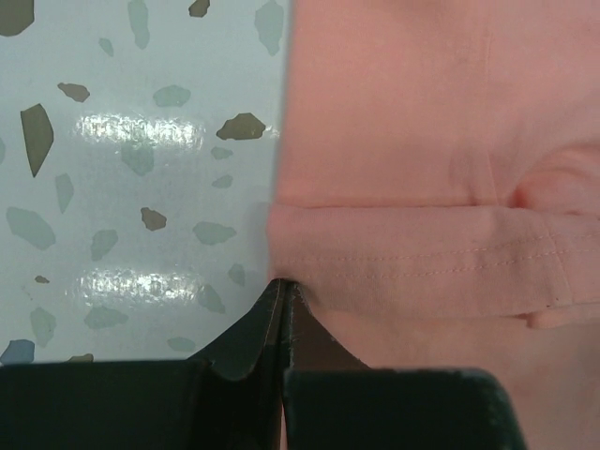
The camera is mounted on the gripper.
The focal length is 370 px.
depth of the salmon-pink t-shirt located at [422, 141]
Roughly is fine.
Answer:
15 centimeters.
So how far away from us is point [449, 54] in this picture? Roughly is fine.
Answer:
It's about 14 centimeters away.
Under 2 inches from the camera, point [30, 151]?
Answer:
No
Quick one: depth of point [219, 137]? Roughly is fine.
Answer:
The camera is 15 centimeters from point [219, 137].
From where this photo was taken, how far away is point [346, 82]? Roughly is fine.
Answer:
Roughly 14 centimeters from the viewpoint.
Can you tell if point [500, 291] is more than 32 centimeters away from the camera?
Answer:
No
